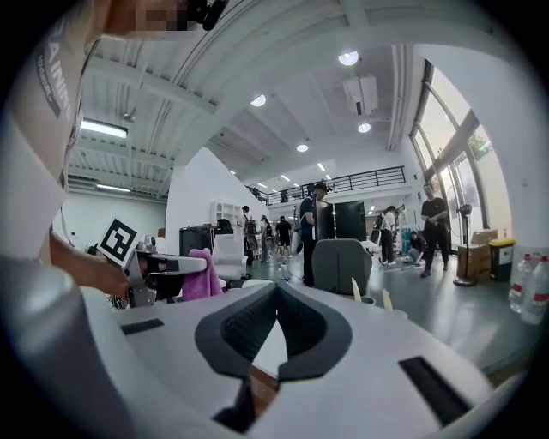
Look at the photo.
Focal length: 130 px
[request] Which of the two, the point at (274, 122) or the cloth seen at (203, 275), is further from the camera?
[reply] the point at (274, 122)
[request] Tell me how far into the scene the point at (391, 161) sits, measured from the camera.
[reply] about 4.48 m
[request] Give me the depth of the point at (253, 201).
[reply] about 5.28 m
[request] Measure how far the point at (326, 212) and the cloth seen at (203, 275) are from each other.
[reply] about 1.33 m
